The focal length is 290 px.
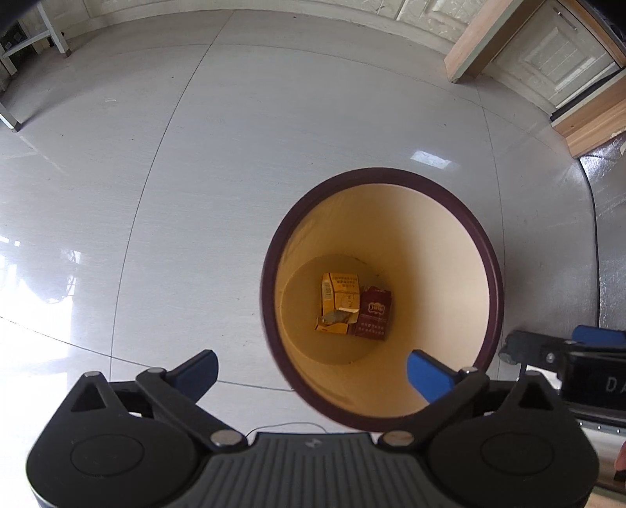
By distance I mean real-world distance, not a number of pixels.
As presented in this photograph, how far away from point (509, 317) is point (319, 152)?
0.533 metres

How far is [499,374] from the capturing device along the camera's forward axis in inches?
20.32

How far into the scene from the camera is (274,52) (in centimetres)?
54.3

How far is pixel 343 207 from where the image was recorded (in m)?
0.295

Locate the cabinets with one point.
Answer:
(548, 55)

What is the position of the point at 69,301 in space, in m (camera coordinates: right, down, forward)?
(-0.467, 0.030, 0.414)

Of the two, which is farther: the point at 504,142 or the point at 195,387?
the point at 504,142

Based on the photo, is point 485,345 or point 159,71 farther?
point 159,71

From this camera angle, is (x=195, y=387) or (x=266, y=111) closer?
(x=195, y=387)

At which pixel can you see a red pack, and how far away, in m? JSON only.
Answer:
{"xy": [372, 315], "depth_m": 0.466}

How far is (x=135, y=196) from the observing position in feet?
1.503

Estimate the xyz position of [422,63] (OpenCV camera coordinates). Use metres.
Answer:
(0.312, -0.633, 0.608)

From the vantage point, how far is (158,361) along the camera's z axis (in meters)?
0.432

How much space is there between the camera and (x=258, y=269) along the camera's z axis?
47.5 centimetres

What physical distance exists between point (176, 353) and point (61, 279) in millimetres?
296

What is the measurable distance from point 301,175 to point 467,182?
0.377m

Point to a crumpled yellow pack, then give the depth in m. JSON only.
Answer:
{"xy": [339, 309], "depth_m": 0.455}

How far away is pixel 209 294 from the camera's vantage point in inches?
18.07

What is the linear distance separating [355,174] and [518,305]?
54.4cm

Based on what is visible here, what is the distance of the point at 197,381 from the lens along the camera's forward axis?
0.390 ft
